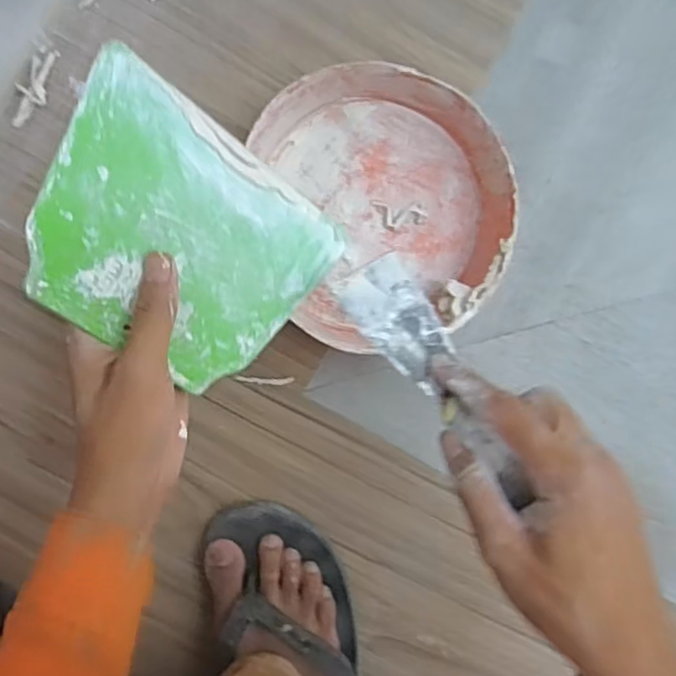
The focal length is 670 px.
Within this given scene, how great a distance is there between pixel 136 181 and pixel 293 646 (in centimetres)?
34.6

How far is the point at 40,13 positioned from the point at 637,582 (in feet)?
1.692

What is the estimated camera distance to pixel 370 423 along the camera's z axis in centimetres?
54.1

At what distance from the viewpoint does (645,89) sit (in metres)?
0.570

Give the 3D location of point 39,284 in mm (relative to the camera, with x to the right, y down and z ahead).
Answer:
(-146, -26, 310)

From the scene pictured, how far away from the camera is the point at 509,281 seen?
560mm

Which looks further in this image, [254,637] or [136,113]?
[254,637]

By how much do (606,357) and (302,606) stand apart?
0.315 metres

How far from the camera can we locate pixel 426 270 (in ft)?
1.792

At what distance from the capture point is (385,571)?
0.553m

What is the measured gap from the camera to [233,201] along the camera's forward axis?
35.6cm

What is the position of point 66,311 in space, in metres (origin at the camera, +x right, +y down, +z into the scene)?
(-0.136, -0.014, 0.319)

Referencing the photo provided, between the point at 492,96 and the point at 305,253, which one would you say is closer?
the point at 305,253

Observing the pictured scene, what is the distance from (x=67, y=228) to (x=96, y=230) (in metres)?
0.014

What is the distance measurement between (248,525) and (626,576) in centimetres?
28.7

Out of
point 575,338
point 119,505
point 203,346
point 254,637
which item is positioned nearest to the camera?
point 119,505

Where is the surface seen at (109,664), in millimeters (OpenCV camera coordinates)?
(-108, 152, 312)

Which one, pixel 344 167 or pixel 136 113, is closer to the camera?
pixel 136 113

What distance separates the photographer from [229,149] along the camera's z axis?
1.153ft

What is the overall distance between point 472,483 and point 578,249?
29.6 centimetres

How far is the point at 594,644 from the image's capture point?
314mm

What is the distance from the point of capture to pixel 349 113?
1.742 feet

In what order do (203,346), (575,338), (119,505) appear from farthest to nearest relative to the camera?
(575,338) → (203,346) → (119,505)
